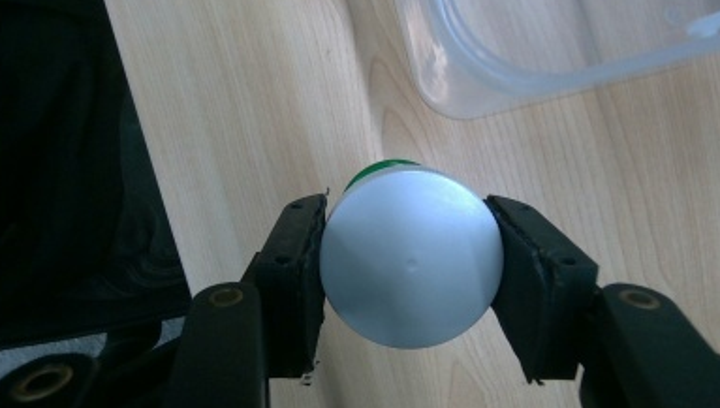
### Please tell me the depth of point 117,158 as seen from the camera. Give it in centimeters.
30.4 cm from the camera.

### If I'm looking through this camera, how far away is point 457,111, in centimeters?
Somewhere near 22.2 cm.

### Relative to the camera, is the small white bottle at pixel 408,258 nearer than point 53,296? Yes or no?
Yes

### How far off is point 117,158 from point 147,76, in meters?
roughly 0.108 m

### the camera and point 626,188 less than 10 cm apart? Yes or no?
No

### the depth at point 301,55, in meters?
The depth is 0.222 m.

